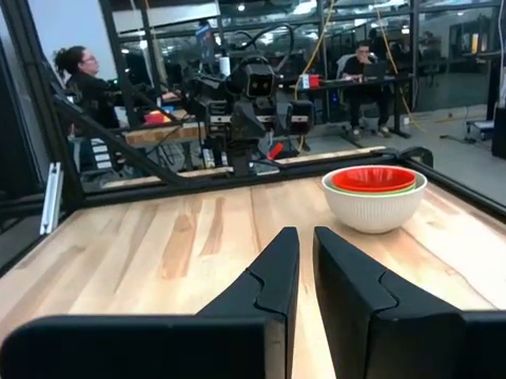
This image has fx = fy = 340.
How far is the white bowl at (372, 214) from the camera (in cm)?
45.9
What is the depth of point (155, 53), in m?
3.437
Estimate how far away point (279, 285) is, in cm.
6.7
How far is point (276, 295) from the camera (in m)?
0.064
